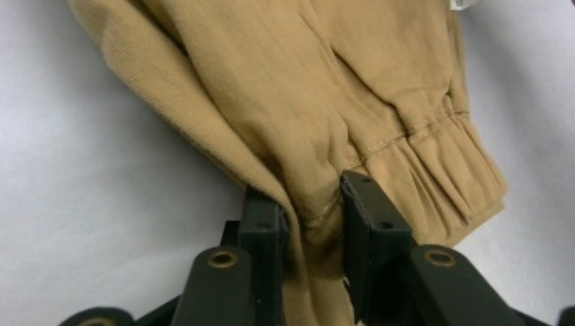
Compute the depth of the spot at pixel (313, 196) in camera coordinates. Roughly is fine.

93 mm

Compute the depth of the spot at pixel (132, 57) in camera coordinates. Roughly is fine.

75 mm

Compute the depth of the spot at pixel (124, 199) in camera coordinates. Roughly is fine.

105 mm

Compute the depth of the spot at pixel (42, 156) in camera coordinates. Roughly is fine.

98 mm

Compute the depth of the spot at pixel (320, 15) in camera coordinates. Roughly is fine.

136 mm

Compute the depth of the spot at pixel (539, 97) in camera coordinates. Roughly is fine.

248 mm

